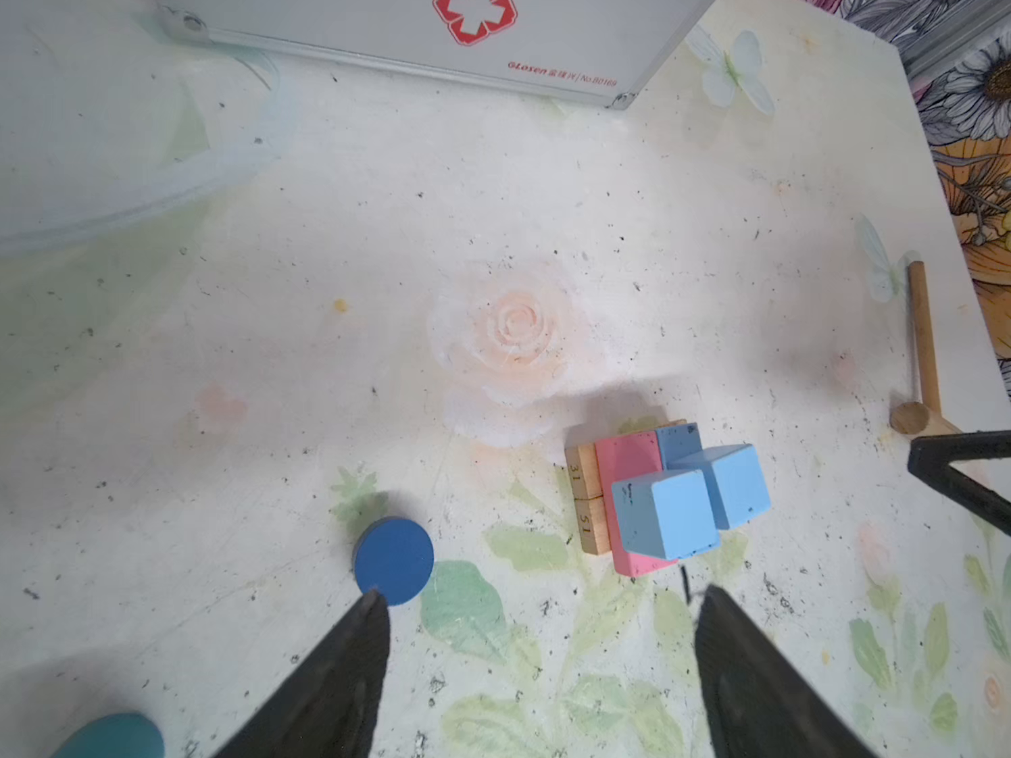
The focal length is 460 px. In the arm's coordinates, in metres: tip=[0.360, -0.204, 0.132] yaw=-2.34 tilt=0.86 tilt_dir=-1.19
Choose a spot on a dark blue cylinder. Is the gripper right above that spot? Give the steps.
Dark blue cylinder: at (395, 561)
Spot straight below the gripper: (429, 567)
Error right in the picture ~ -0.014 m
Error up in the picture ~ 0.003 m
Picture right, in the arm's axes = (cos(yaw), sin(yaw)) = (cos(-2.34), sin(-2.34)) = (-0.696, -0.718)
Picture up, in the arm's axes = (-sin(yaw), cos(yaw)) = (0.718, -0.696)
Move = error right * picture right + error up * picture up = -0.014 * (-0.696, -0.718) + 0.003 * (0.718, -0.696) = (0.012, 0.008) m
Goal = tip + move = (0.360, -0.204) + (0.012, 0.008) = (0.372, -0.196) m
Length of the move = sqrt(0.012**2 + 0.008**2) = 0.014 m
Lined up (within 0.02 m)? 0.014 < 0.02, so yes
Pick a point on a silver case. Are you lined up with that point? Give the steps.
Silver case: at (404, 18)
Spot straight below the gripper: (429, 567)
Error right in the picture ~ -0.034 m
Error up in the picture ~ 0.226 m
Picture right, in the arm's axes = (cos(yaw), sin(yaw)) = (cos(-2.34), sin(-2.34)) = (-0.696, -0.718)
Picture up, in the arm's axes = (-sin(yaw), cos(yaw)) = (0.718, -0.696)
Move = error right * picture right + error up * picture up = -0.034 * (-0.696, -0.718) + 0.226 * (0.718, -0.696) = (0.186, -0.133) m
Goal = tip + move = (0.360, -0.204) + (0.186, -0.133) = (0.546, -0.337) m
Length of the move = sqrt(0.186**2 + (-0.133)**2) = 0.229 m
Lined up (within 0.02 m)? 0.229 >= 0.02, so no
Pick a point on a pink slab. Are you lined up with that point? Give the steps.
Pink slab: at (630, 461)
Spot straight below the gripper: (429, 567)
Error right in the picture ~ 0.089 m
Error up in the picture ~ 0.042 m
Picture right, in the arm's axes = (cos(yaw), sin(yaw)) = (cos(-2.34), sin(-2.34)) = (-0.696, -0.718)
Picture up, in the arm's axes = (-sin(yaw), cos(yaw)) = (0.718, -0.696)
Move = error right * picture right + error up * picture up = 0.089 * (-0.696, -0.718) + 0.042 * (0.718, -0.696) = (-0.032, -0.093) m
Goal = tip + move = (0.360, -0.204) + (-0.032, -0.093) = (0.328, -0.297) m
Length of the move = sqrt((-0.032)**2 + (-0.093)**2) = 0.098 m
Lined up (within 0.02 m)? 0.098 >= 0.02, so no
